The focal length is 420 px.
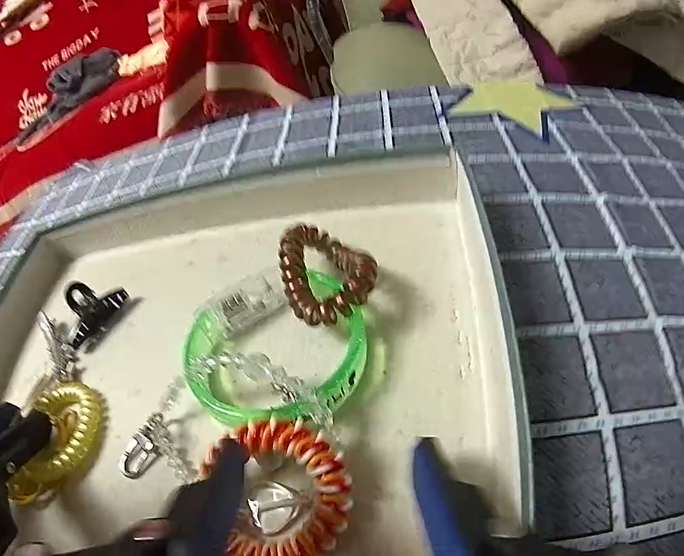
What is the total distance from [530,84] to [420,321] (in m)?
0.260

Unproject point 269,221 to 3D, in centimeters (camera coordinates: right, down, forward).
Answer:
(-4.1, -3.3, 23.5)

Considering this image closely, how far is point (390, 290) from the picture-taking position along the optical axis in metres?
0.185

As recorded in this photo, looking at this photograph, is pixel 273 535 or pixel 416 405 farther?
pixel 416 405

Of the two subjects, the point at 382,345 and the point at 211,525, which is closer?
the point at 211,525

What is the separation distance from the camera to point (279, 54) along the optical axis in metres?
0.728

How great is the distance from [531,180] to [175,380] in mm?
218

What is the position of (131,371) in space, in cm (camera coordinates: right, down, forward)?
(-10.3, 4.3, 18.3)

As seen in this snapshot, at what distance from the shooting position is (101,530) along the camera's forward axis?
0.424 ft

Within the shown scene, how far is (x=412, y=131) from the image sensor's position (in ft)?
0.915

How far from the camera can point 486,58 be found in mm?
460

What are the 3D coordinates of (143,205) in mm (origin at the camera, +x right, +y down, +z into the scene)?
(-120, -48, 234)

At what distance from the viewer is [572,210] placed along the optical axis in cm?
20.1

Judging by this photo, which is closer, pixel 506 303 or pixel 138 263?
pixel 506 303

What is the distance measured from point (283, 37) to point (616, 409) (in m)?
0.848

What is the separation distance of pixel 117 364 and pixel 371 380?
13.0cm

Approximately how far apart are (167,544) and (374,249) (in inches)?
6.42

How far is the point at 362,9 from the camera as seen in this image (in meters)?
0.795

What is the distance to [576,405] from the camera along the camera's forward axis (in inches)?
5.24

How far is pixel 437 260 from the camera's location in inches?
7.56

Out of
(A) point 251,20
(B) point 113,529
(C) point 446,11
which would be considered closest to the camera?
(B) point 113,529

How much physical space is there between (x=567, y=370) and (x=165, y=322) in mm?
187

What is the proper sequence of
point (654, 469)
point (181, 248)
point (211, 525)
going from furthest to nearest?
point (181, 248) > point (654, 469) > point (211, 525)
